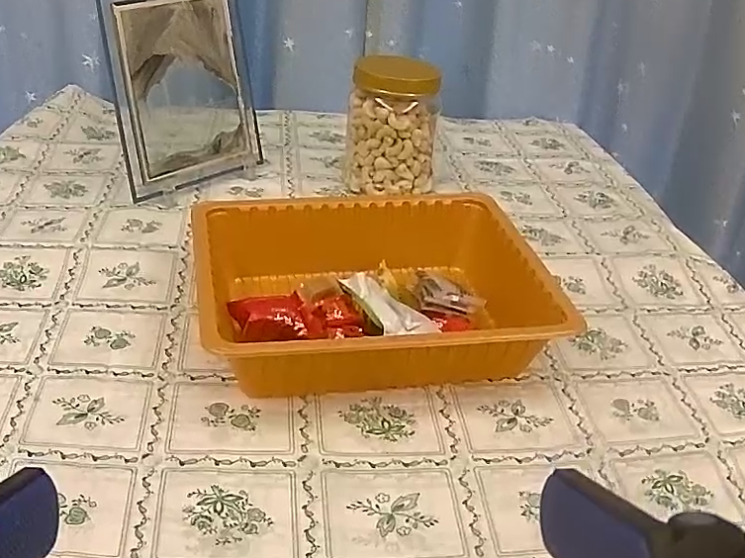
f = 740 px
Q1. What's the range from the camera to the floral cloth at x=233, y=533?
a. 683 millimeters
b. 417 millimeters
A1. b

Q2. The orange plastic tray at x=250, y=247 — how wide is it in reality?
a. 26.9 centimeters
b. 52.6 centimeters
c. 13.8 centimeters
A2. a

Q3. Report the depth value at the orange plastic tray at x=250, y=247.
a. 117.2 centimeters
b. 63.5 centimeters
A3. b

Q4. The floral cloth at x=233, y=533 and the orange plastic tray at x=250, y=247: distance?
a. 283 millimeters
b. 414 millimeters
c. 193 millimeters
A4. a

